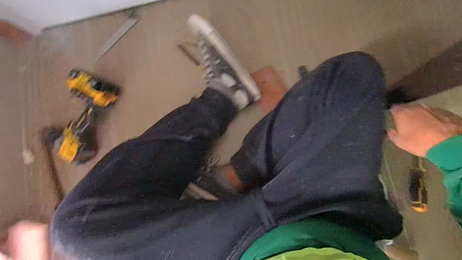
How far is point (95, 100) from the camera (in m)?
0.54
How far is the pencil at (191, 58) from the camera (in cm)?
62.6
